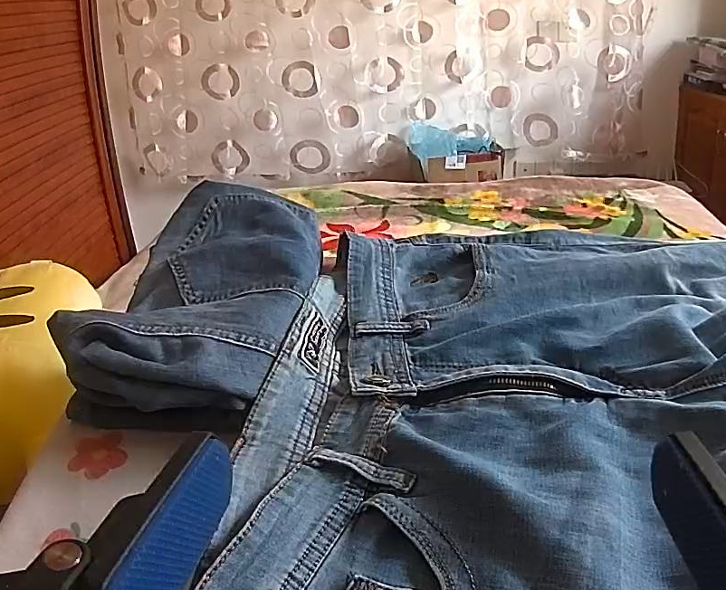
1. Depth to the point at (222,154), please. In meters, please. Round it. Number only.
2.1
2. Which of these is closer to the viewer: the point at (162,121) or the point at (426,569)?
point at (426,569)
3. How far into the scene is the point at (128,25), counting from the camera (meters)? Round it. Number only.
1.9
4. What's the depth of the point at (550,124) in this frame (meters)? Round it. Number only.
2.0
5. Let me check the distance from the point at (81,172) to the point at (128,25). In meters, please. Round it. Number only.
1.1
6. What is the depth value of the point at (81,172) (meters)? Round it. Number only.
1.1
7. Can you tell how far the point at (545,522) is from the camera (meters)? Round it. Number only.
0.2
